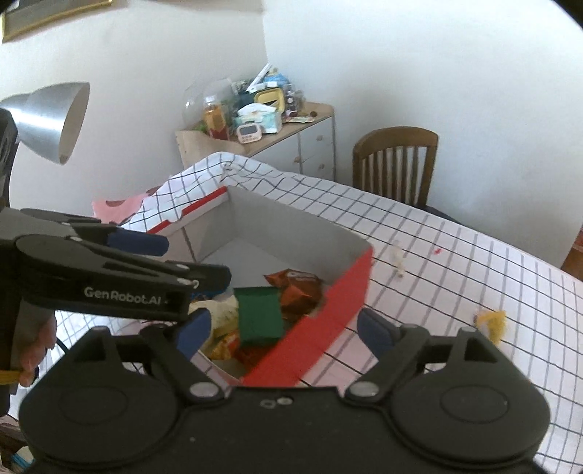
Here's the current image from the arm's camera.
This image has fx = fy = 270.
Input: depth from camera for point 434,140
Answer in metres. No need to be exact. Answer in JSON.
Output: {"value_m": 0.92}
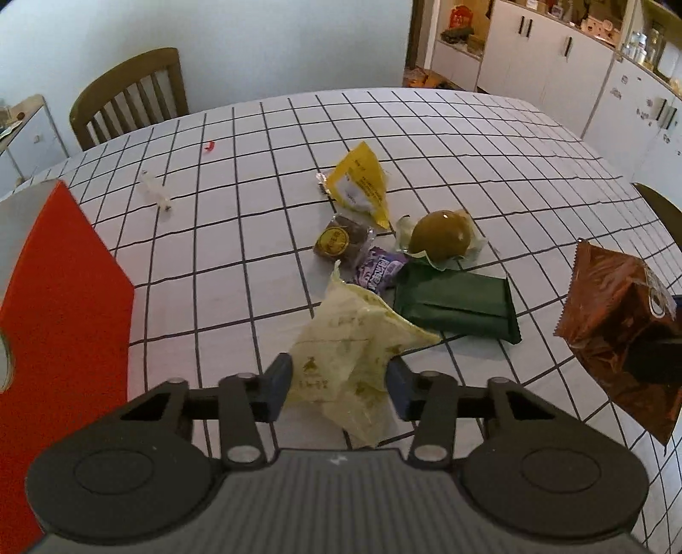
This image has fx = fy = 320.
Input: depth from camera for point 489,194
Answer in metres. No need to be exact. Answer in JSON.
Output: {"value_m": 0.28}
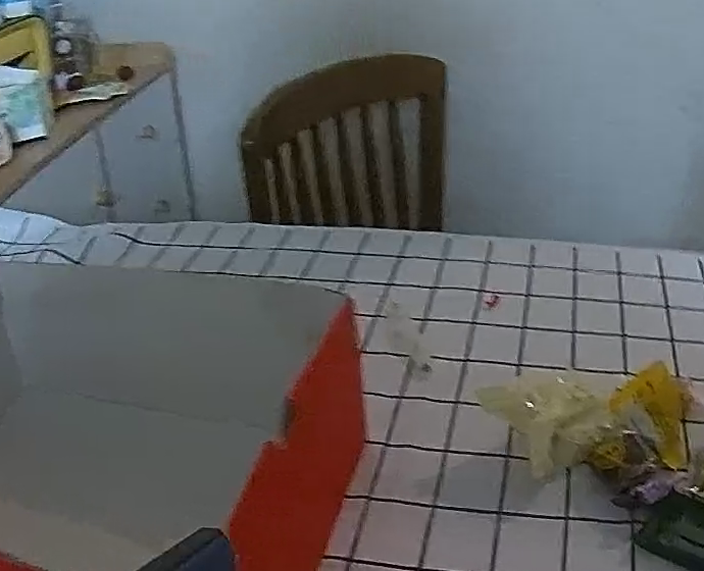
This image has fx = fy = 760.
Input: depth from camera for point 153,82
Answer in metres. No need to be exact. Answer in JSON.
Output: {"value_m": 1.24}
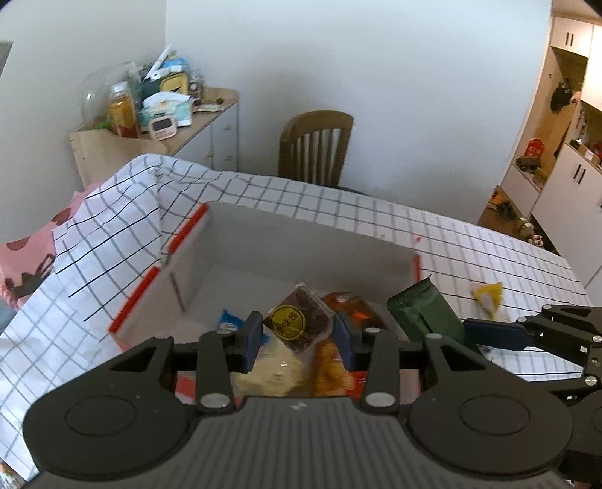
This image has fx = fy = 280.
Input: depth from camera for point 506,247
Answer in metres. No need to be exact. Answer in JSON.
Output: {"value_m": 0.54}
